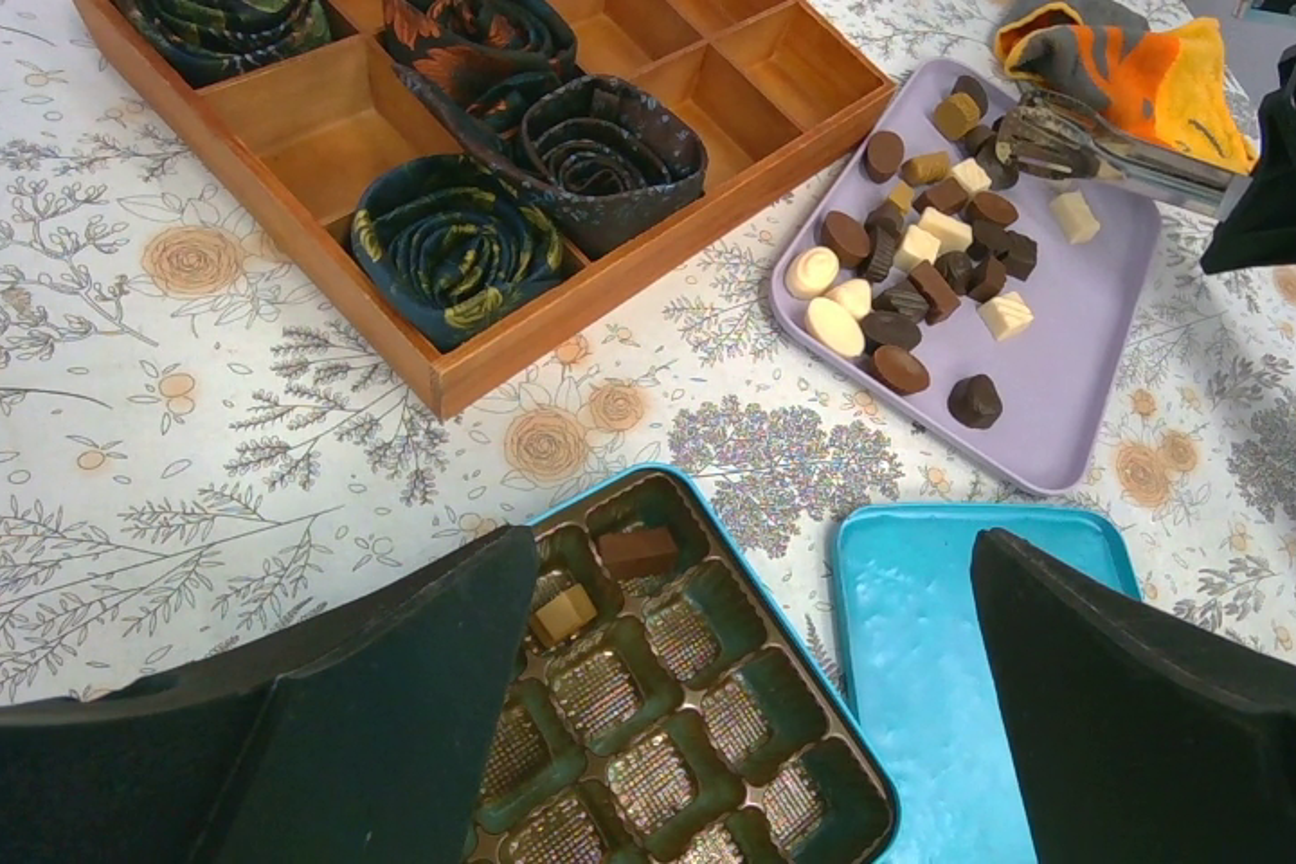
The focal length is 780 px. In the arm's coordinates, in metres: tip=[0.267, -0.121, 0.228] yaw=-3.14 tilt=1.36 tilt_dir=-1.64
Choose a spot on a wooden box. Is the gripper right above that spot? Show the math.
Wooden box: at (297, 130)
Going straight down, the gripper lands at: (611, 694)
Error right in the image ≈ -0.182 m
Error up in the image ≈ 0.262 m
Image right, in the arm's axes = (cos(yaw), sin(yaw)) = (cos(-3.14), sin(-3.14)) = (-1.000, -0.002)
Image up, in the arm's axes = (-sin(yaw), cos(yaw)) = (0.002, -1.000)
Move = error right × image right + error up × image up = -0.182 × (-1.000, -0.002) + 0.262 × (0.002, -1.000) = (0.183, -0.262) m
Goal = tip + move = (0.267, -0.121) + (0.183, -0.262) = (0.450, -0.383) m
Length of the move = √(0.183² + (-0.262)²) = 0.320 m
Lined up (within 0.02 m)? 0.320 ≥ 0.02, so no
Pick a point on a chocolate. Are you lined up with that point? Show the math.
Chocolate: at (902, 373)
Going straight down, the gripper lands at: (611, 694)
Error right in the image ≈ 0.145 m
Error up in the image ≈ 0.181 m
Image right, in the arm's axes = (cos(yaw), sin(yaw)) = (cos(-3.14), sin(-3.14)) = (-1.000, -0.002)
Image up, in the arm's axes = (-sin(yaw), cos(yaw)) = (0.002, -1.000)
Move = error right × image right + error up × image up = 0.145 × (-1.000, -0.002) + 0.181 × (0.002, -1.000) = (-0.145, -0.181) m
Goal = tip + move = (0.267, -0.121) + (-0.145, -0.181) = (0.122, -0.302) m
Length of the move = √((-0.145)² + (-0.181)²) = 0.232 m
Lined up (within 0.02 m)? 0.232 ≥ 0.02, so no
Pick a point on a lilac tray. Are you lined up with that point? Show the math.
Lilac tray: at (1050, 368)
Going straight down, the gripper lands at: (611, 694)
Error right in the image ≈ 0.262 m
Error up in the image ≈ 0.218 m
Image right, in the arm's axes = (cos(yaw), sin(yaw)) = (cos(-3.14), sin(-3.14)) = (-1.000, -0.002)
Image up, in the arm's axes = (-sin(yaw), cos(yaw)) = (0.002, -1.000)
Move = error right × image right + error up × image up = 0.262 × (-1.000, -0.002) + 0.218 × (0.002, -1.000) = (-0.262, -0.219) m
Goal = tip + move = (0.267, -0.121) + (-0.262, -0.219) = (0.005, -0.340) m
Length of the move = √((-0.262)² + (-0.219)²) = 0.341 m
Lined up (within 0.02 m)? 0.341 ≥ 0.02, so no
